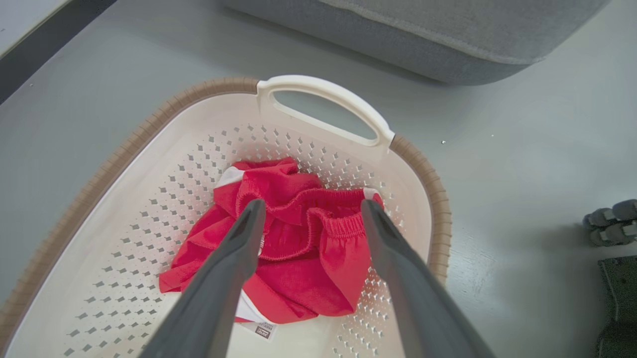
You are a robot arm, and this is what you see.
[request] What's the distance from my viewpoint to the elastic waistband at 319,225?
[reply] 24.4 centimeters from the camera.
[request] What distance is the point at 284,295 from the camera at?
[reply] Its depth is about 25.0 centimeters.
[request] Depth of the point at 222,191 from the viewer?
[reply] I'd estimate 27.3 centimeters.
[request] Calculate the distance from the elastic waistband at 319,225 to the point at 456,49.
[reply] Just about 27.5 centimeters.
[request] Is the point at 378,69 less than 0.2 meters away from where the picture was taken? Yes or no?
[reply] no
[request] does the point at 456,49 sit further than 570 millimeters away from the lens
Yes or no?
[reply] no
